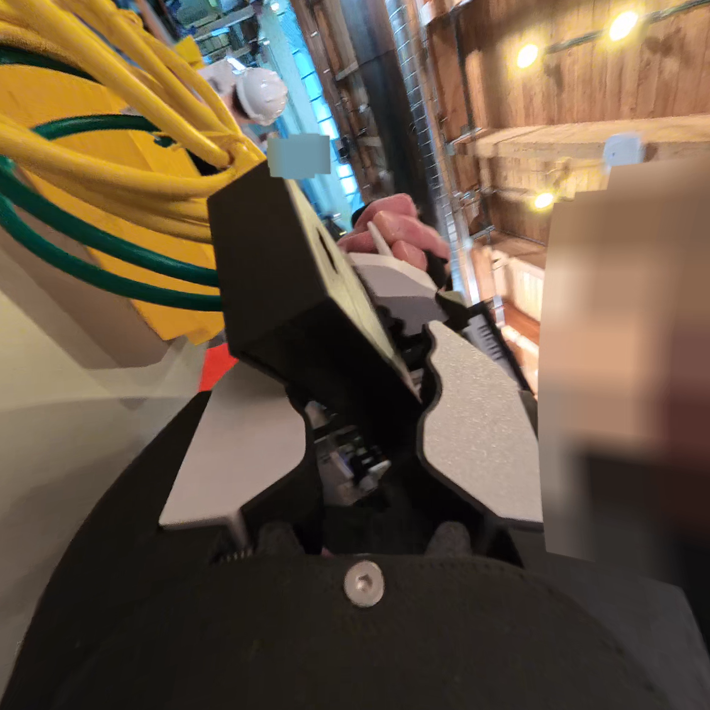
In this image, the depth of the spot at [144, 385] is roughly 322 mm.
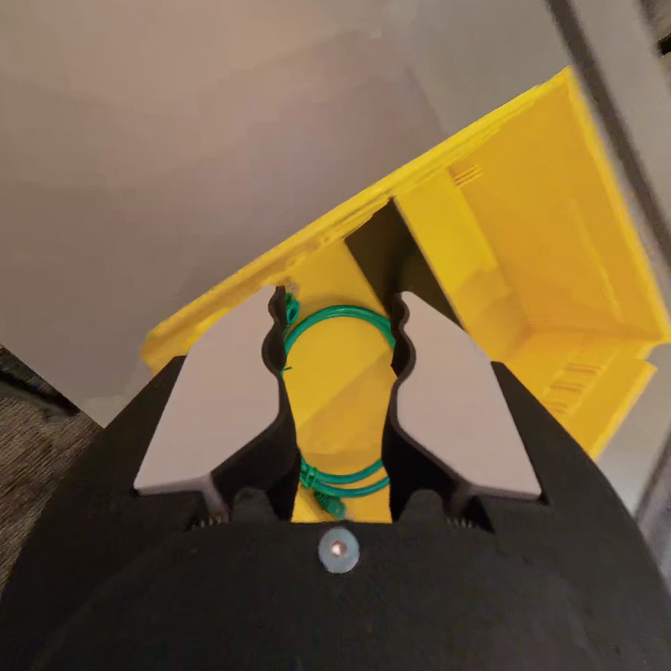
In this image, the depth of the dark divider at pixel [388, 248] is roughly 215 mm.
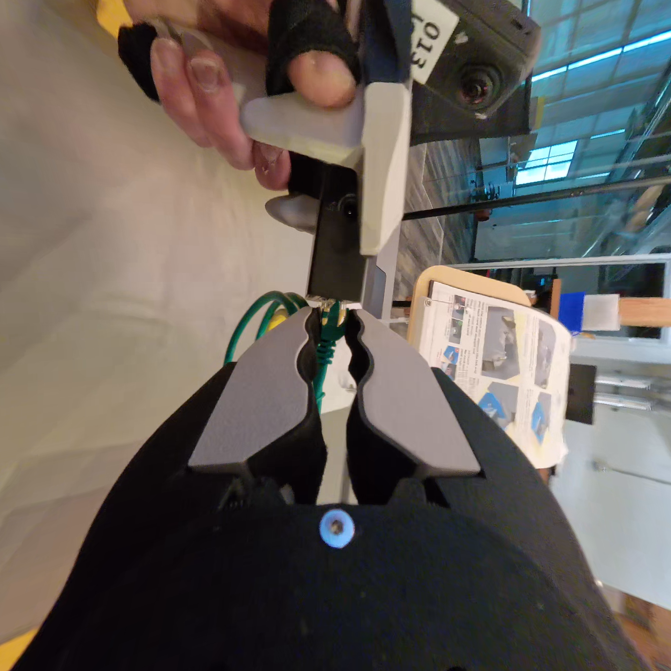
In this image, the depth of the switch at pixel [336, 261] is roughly 122 mm.
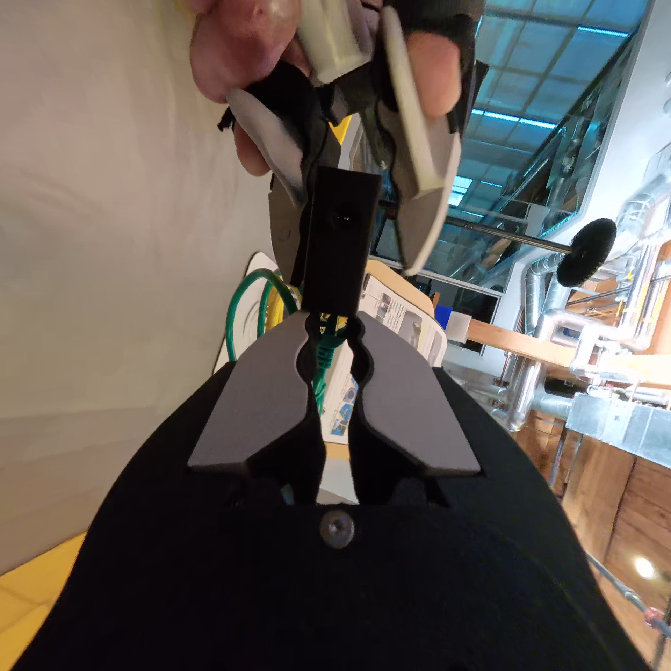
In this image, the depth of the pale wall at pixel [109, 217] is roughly 216 mm.
